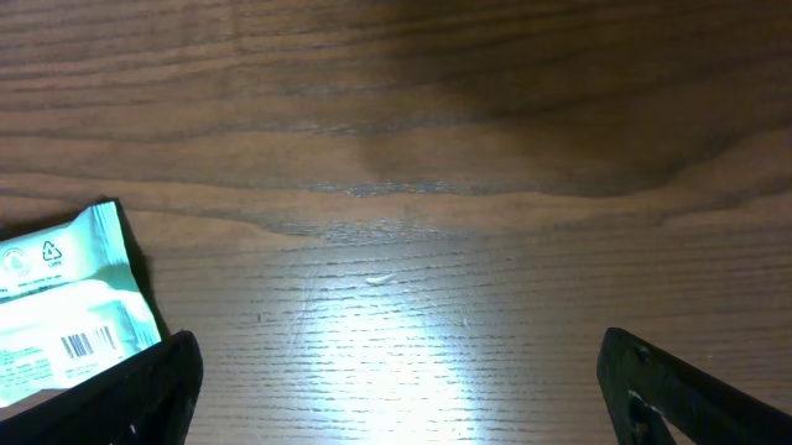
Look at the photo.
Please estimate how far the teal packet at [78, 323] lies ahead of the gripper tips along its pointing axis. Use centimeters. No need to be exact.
7 centimeters more.
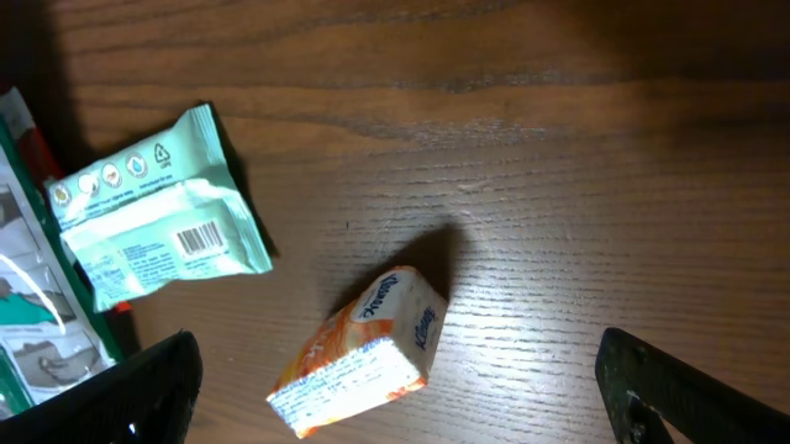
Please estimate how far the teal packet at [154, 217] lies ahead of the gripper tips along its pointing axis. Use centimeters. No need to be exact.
11 centimeters more.
